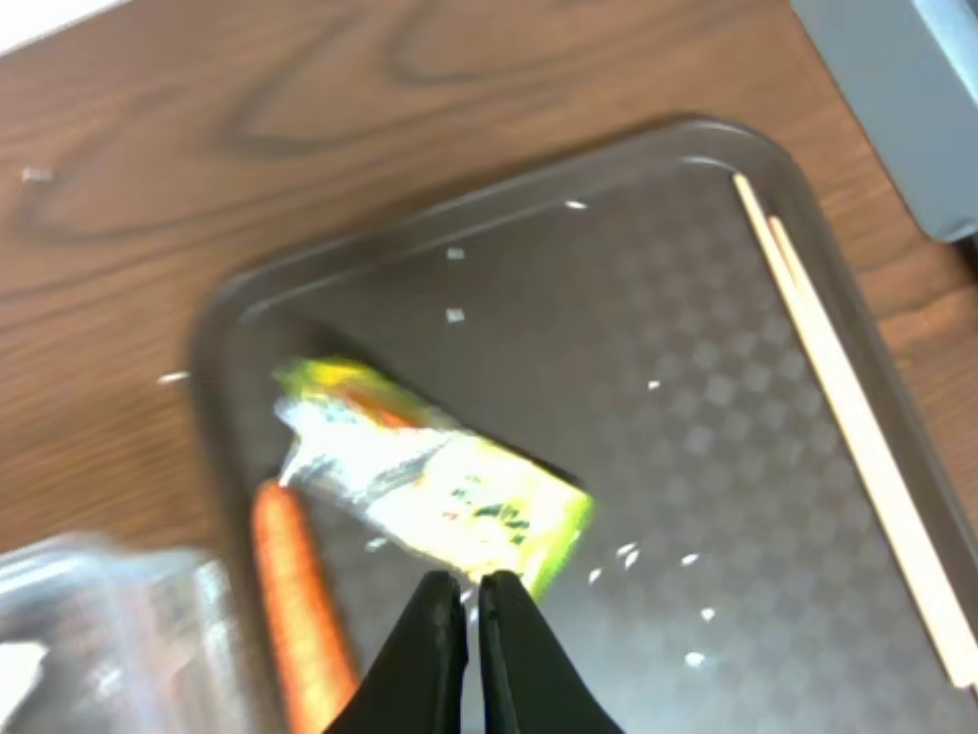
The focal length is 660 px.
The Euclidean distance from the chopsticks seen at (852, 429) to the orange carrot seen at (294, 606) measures 10.0 inches.
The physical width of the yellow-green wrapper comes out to 2.3 inches.
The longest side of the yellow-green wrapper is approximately 5.8 inches.
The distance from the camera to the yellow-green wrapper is 11.4 inches.
